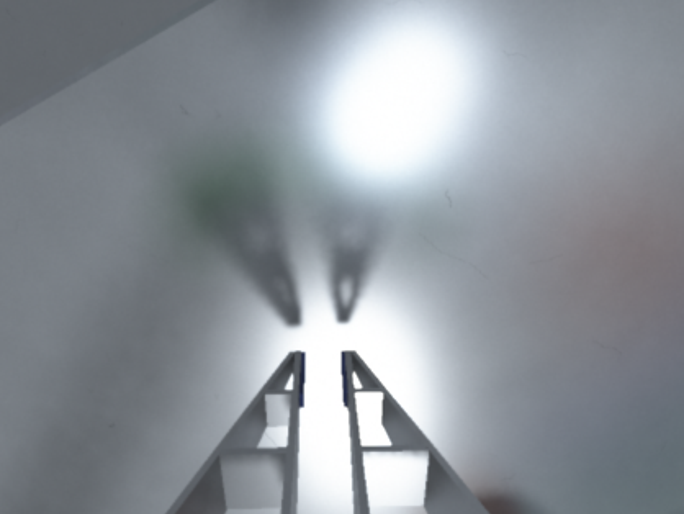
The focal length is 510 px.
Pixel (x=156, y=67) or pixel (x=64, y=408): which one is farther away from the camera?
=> pixel (x=64, y=408)
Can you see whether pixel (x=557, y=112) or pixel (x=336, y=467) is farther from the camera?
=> pixel (x=336, y=467)
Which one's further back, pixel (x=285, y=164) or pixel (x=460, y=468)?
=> pixel (x=460, y=468)
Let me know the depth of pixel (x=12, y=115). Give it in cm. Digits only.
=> 13
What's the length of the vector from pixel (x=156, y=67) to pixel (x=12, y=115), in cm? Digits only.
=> 4
